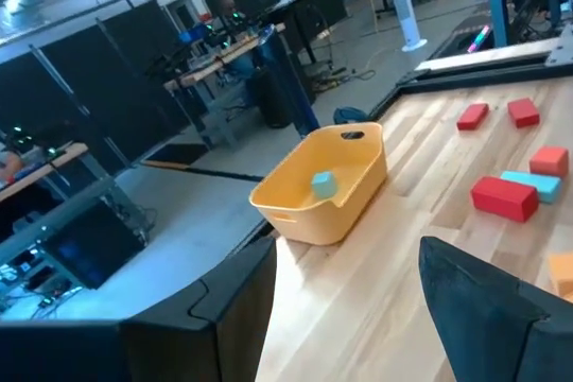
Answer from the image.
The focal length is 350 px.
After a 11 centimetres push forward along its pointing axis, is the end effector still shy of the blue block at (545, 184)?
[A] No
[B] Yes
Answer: B
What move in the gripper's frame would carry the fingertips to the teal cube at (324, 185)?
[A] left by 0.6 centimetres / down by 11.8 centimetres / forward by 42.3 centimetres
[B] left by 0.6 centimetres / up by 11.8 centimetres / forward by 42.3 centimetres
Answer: A
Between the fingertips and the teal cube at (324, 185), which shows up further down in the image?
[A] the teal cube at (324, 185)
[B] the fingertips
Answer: B
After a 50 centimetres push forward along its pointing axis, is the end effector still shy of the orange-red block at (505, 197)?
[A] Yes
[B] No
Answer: B
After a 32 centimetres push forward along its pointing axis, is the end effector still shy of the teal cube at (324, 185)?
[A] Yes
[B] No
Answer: A
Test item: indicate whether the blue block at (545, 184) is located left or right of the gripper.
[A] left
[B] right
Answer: B
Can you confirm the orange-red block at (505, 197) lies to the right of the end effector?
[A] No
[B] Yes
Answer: B
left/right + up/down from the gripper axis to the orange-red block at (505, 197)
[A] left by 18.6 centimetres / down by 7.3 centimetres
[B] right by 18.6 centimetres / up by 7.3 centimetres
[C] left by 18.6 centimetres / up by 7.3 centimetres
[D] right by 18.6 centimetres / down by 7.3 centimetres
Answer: D
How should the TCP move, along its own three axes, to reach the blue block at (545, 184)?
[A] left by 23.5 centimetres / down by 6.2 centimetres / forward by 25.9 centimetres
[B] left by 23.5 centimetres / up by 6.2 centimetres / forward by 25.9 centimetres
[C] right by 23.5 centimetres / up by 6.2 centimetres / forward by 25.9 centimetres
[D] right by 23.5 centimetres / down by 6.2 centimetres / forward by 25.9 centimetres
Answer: D
